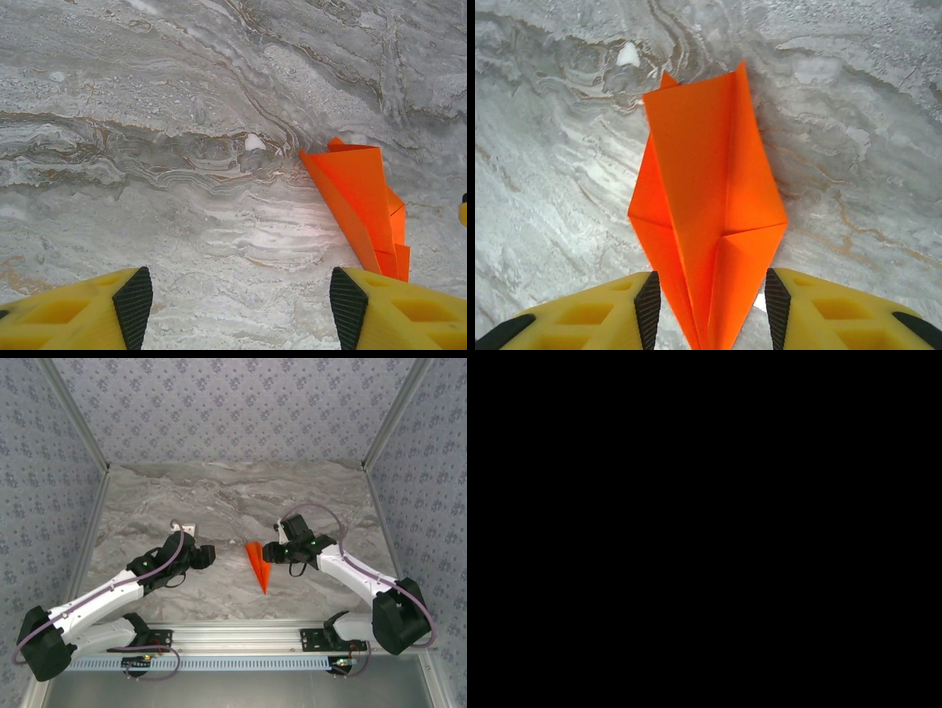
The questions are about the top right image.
**Which way, and how far, should the hand shift sideways to be centered on the paper plane located at (708, 205) in millimetres? Positive means left.**
1

**What is the depth gap between the gripper fingertips and the paper plane located at (708, 205), along the approach direction only in millimetres?**
68

